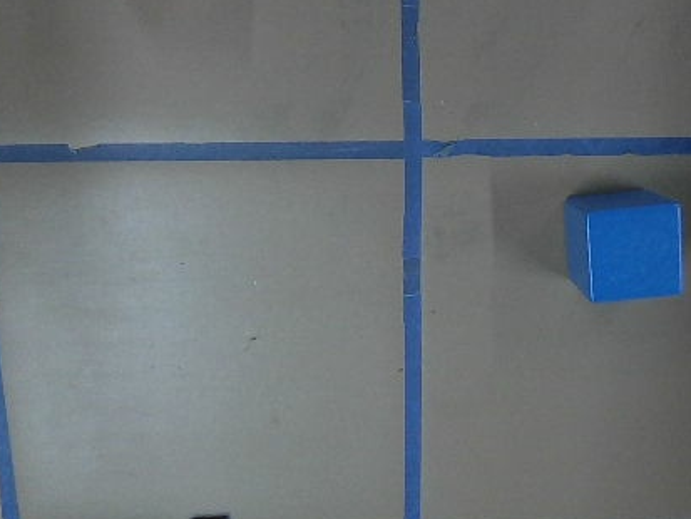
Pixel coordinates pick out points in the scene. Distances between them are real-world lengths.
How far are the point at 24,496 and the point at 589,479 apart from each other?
345mm

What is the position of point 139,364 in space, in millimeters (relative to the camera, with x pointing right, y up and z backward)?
(-120, -61, -468)

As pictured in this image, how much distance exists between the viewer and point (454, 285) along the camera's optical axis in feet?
1.470

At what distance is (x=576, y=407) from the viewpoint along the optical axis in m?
0.461

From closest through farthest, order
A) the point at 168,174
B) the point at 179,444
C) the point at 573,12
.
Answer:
the point at 573,12, the point at 168,174, the point at 179,444

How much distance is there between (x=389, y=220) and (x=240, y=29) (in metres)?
0.131

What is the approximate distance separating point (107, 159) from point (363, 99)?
0.146 m

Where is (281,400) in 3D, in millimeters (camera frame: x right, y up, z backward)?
(-38, -84, -469)

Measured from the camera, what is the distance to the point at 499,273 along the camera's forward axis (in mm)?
445

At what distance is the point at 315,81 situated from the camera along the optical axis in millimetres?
427

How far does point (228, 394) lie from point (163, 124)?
161 mm

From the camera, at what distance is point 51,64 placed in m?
0.433

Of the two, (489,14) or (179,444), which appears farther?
(179,444)

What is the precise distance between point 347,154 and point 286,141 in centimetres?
3.4

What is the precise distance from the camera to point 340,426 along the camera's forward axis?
1.544ft

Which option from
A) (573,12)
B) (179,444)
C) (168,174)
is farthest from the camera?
(179,444)

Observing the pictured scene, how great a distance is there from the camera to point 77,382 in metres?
0.473

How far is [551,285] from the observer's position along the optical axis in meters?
0.445

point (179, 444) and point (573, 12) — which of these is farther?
point (179, 444)

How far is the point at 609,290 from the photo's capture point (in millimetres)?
392

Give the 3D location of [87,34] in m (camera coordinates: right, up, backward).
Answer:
(-0.138, 0.121, -0.429)

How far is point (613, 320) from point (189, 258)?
248 millimetres
